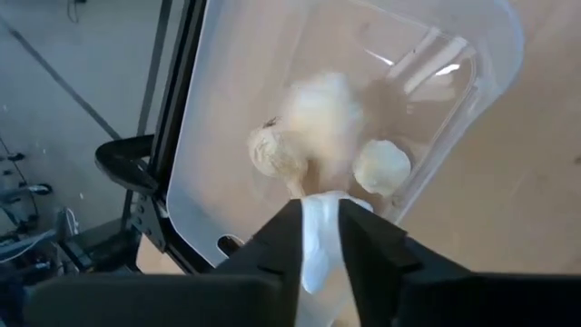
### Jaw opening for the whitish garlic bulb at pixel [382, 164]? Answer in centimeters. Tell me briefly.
About 3.4 centimeters, judging by the image.

